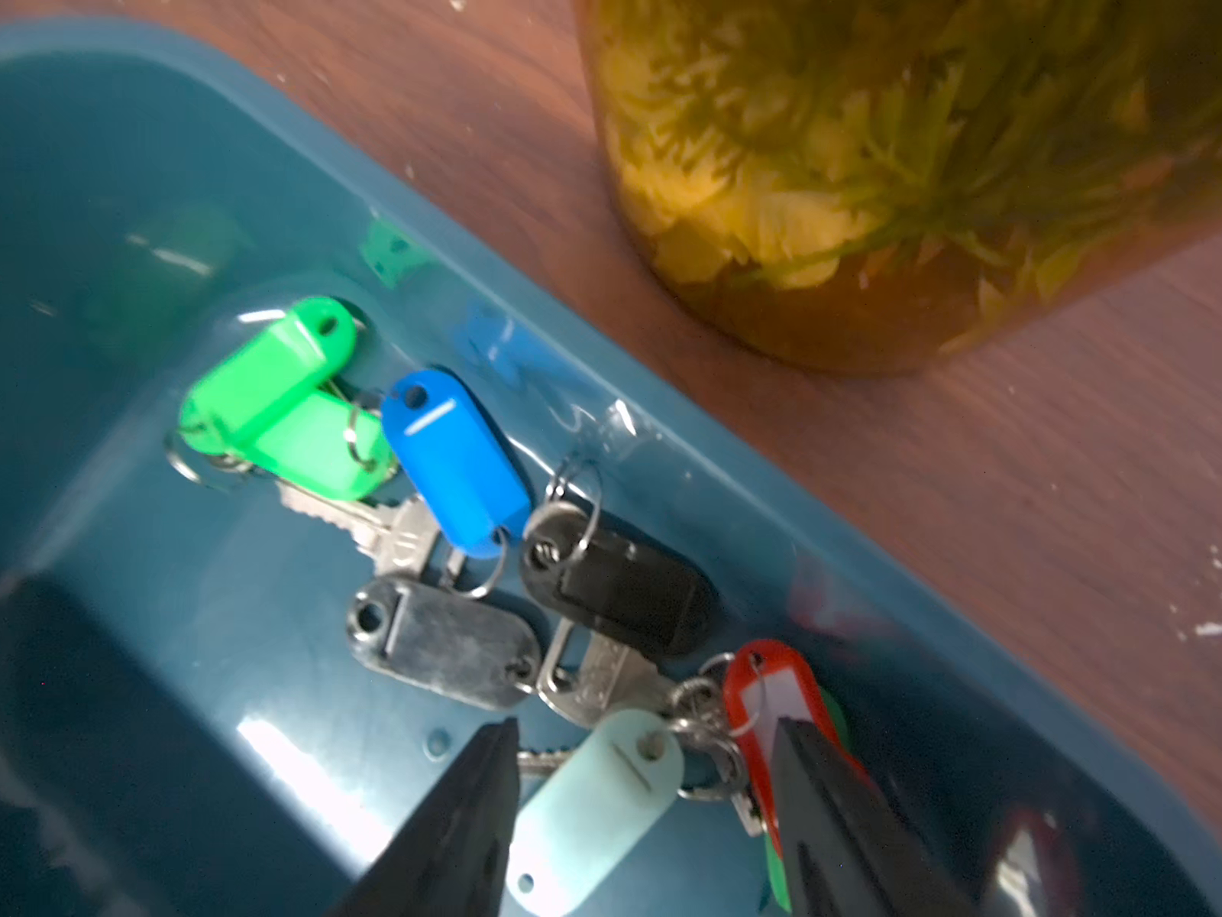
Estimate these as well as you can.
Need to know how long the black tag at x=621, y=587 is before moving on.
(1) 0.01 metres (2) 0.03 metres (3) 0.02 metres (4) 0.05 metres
(4)
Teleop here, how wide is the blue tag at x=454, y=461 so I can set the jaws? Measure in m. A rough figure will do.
0.02 metres
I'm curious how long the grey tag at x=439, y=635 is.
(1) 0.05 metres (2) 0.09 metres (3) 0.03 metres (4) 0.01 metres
(1)
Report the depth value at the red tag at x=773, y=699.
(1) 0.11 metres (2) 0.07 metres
(1)
